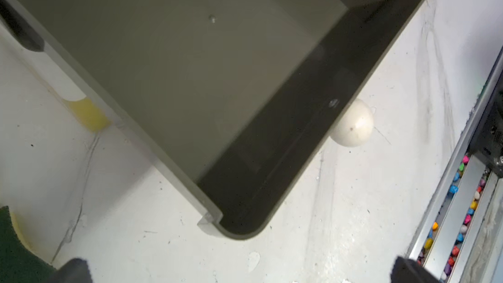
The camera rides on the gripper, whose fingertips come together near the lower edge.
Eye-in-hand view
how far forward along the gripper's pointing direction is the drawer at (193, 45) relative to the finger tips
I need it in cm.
13.9 cm

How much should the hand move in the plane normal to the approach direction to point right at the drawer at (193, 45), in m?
left 0.035 m and up 0.026 m

